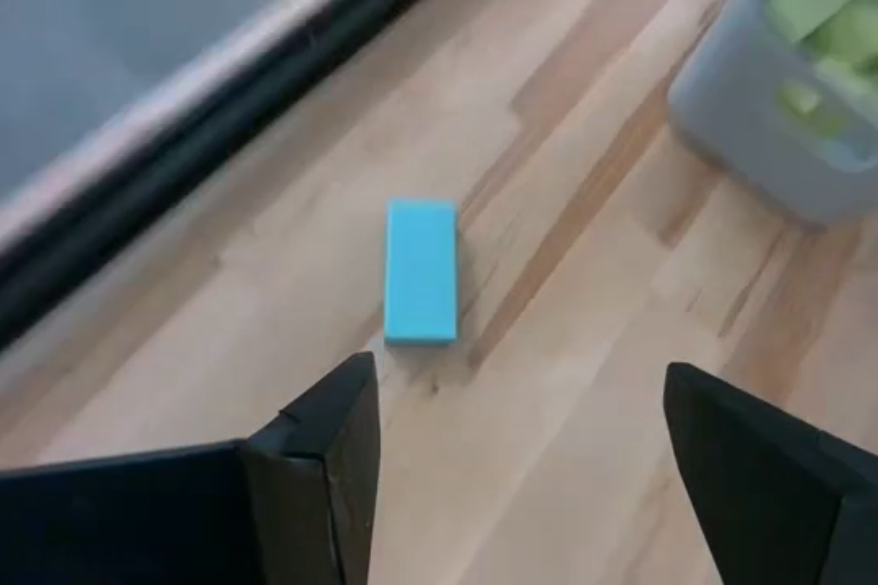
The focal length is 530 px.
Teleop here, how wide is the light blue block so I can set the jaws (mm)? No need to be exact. 29 mm.
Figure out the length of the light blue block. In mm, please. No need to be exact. 62 mm.
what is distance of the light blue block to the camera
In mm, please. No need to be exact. 215 mm.
